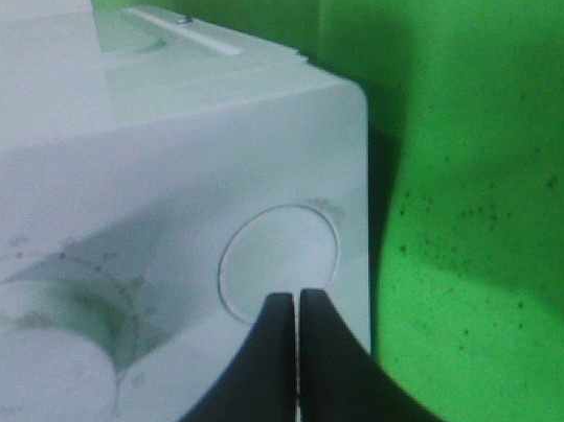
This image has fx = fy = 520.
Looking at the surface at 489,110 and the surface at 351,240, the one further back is the surface at 351,240.
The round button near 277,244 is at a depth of 5.5 inches.
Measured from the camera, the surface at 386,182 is 6.1 inches away.
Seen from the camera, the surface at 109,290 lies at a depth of 5.0 inches.
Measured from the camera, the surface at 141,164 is 4.6 inches away.
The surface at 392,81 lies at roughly 5.6 inches from the camera.
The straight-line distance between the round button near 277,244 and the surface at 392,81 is 2.2 inches.
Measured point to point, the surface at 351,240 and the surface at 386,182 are 0.8 inches apart.
